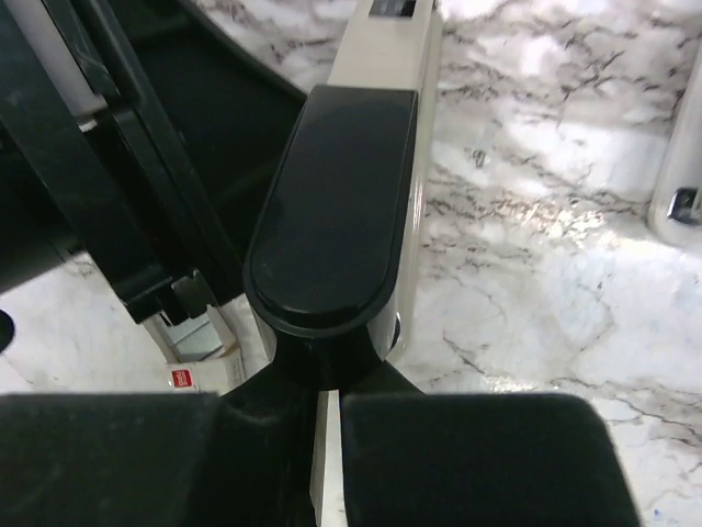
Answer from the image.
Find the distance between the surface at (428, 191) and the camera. about 7.3 in
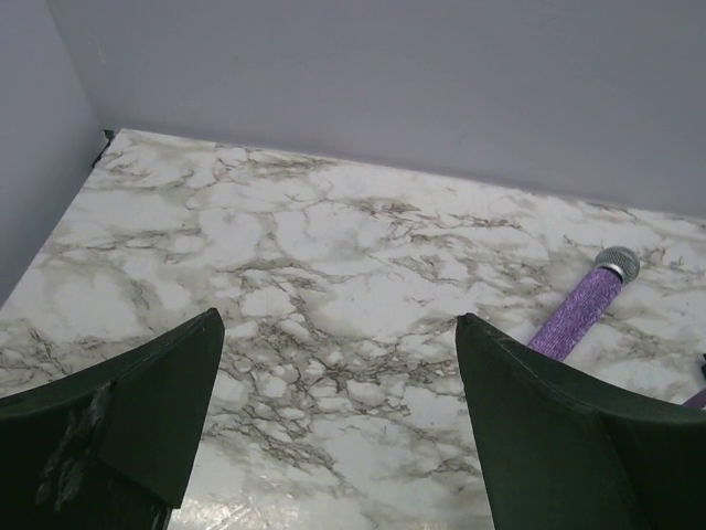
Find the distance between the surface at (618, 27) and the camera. about 18.2 in
